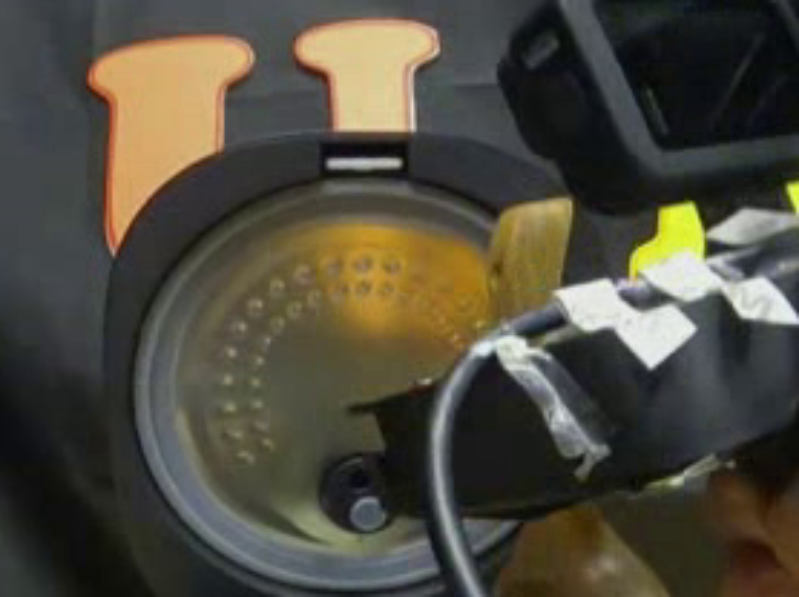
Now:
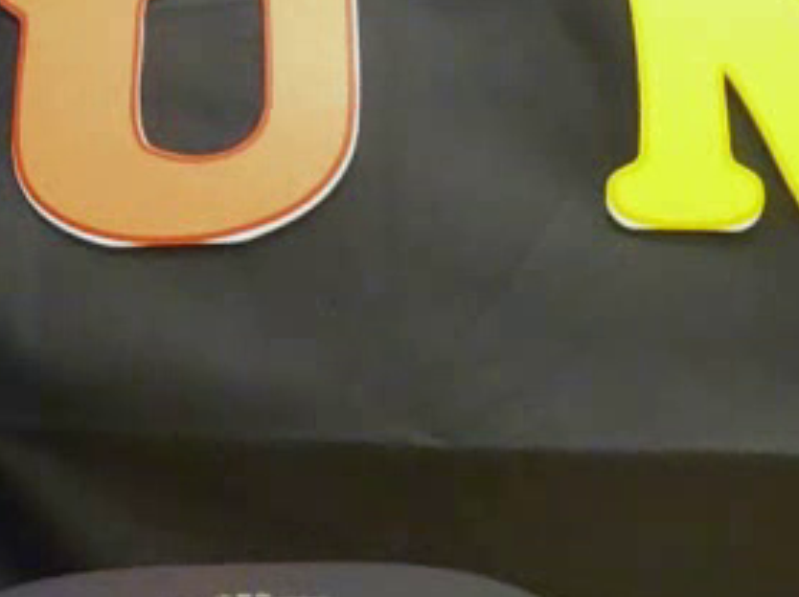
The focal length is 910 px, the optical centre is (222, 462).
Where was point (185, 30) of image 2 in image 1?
[259, 118]
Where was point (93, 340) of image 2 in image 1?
hidden
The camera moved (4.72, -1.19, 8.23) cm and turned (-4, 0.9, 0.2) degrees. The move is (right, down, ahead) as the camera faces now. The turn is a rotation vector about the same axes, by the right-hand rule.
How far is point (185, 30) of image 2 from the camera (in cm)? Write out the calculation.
Match in image 1: (259, 118)
Lens distortion: too large to triangulate
Estimated depth ~ 60.2 cm
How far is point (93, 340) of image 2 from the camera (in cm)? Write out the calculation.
Match in image 1: hidden, so can't triangulate
Estimated depth ~ 63.4 cm
